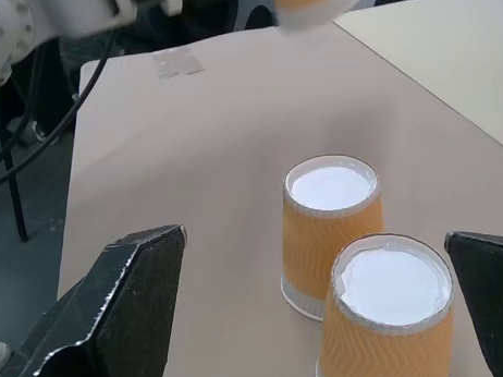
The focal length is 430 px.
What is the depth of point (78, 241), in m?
0.344
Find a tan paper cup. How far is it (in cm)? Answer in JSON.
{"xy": [390, 317], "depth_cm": 16.5}
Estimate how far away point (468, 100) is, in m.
0.461
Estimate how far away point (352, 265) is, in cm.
18.8
